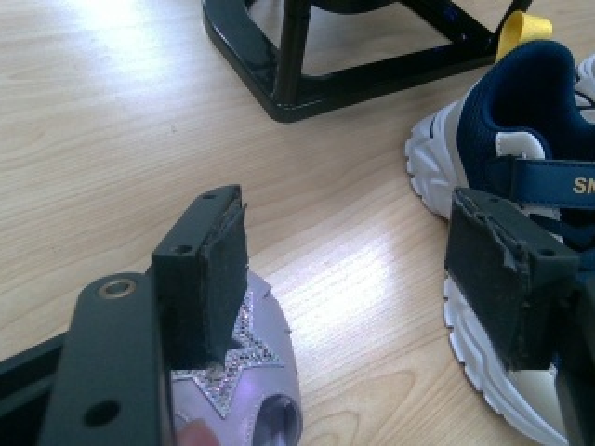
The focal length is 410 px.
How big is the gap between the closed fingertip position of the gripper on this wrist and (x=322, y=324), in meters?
0.120

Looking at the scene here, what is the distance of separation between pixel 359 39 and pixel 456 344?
0.291 meters

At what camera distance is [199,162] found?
0.264 m

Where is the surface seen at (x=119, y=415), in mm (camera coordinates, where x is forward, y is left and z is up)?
(50, 21, -23)

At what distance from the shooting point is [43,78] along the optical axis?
0.943 feet

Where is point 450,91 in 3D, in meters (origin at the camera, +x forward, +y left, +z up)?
(0.352, -0.137, 0.117)

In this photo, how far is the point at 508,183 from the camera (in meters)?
0.186

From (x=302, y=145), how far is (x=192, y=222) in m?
0.205

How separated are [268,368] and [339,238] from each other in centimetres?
11.1

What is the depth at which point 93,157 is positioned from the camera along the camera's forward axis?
0.255 metres

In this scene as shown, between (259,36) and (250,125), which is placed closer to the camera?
(250,125)

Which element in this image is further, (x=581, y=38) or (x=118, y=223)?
(x=581, y=38)

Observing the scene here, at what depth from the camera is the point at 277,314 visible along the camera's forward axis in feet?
0.577

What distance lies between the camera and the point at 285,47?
0.264 metres

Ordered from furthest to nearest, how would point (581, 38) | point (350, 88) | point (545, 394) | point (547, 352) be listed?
point (581, 38) → point (350, 88) → point (545, 394) → point (547, 352)

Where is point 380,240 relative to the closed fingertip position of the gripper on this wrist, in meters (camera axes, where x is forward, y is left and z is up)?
(0.141, -0.040, -0.016)

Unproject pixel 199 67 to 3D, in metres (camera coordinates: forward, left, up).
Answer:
(0.319, 0.076, 0.121)

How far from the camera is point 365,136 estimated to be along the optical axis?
30.1 centimetres

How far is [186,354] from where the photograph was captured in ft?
0.269

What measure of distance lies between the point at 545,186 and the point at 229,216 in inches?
5.77

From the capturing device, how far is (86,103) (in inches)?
11.04

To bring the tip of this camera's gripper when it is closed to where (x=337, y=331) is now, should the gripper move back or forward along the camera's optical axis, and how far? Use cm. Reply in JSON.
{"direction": "forward", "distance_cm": 10.4}

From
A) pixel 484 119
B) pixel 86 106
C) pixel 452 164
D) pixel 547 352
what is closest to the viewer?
pixel 547 352

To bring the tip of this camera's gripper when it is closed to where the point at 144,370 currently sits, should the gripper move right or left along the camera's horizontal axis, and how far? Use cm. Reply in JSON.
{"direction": "left", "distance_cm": 3.2}

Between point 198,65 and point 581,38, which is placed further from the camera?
point 581,38

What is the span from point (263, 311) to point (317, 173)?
0.128m

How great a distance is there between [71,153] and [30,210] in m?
0.045
